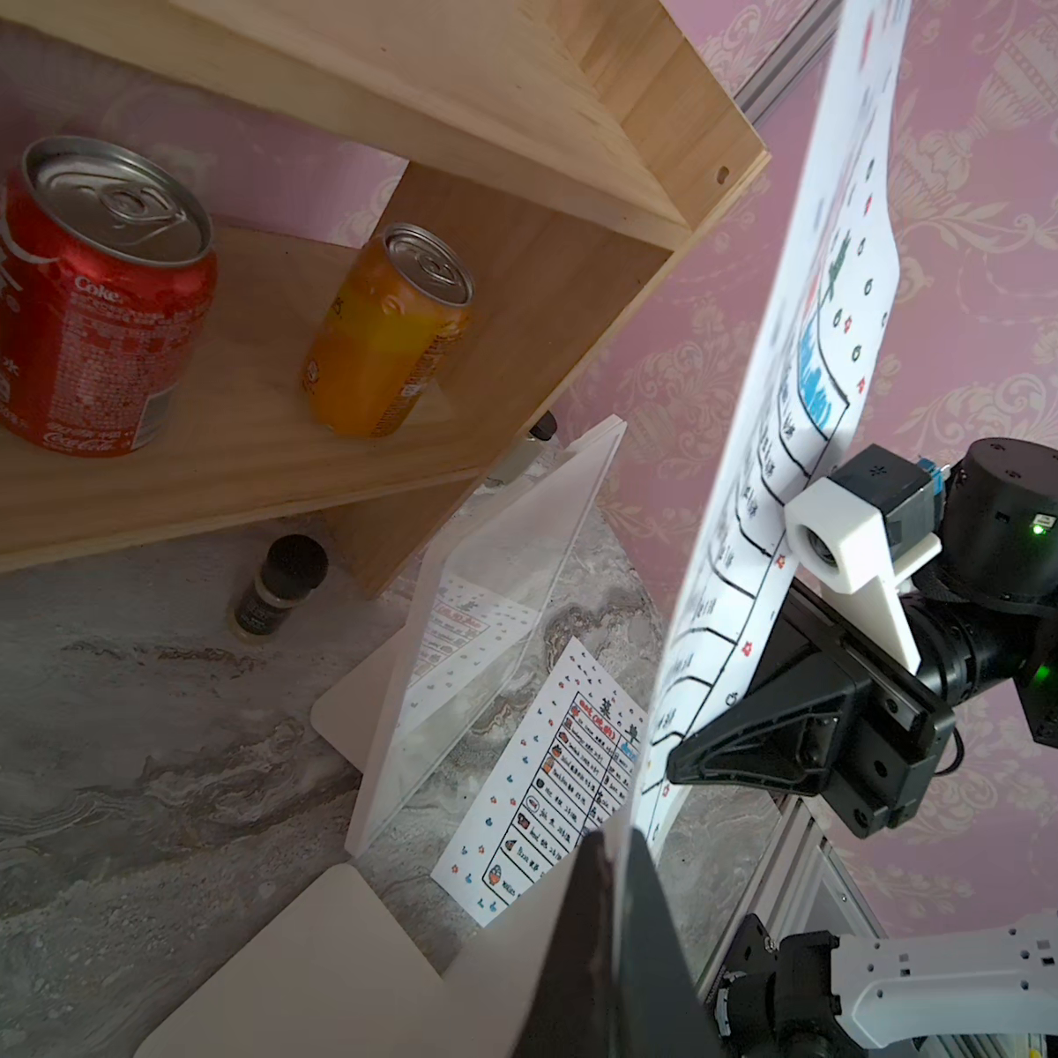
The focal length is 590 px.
Query: Suppose the red can at (100, 295) is pushed on its left side, camera view. Does it slide toward the orange can at (393, 324)?
Result: Yes
Query: Which statement about distance from the camera is false: the orange can at (393, 324) is nearer or the red can at (100, 295) is nearer?
Result: The orange can is nearer
Query: If the small dark bottle at (294, 570) had to be moved to sit on the centre marker, should it go right or left?
Result: Right
Query: Pulled directly away from the camera, would the small dark bottle at (294, 570) lead the way ahead of the red can at (100, 295)?
Result: Yes
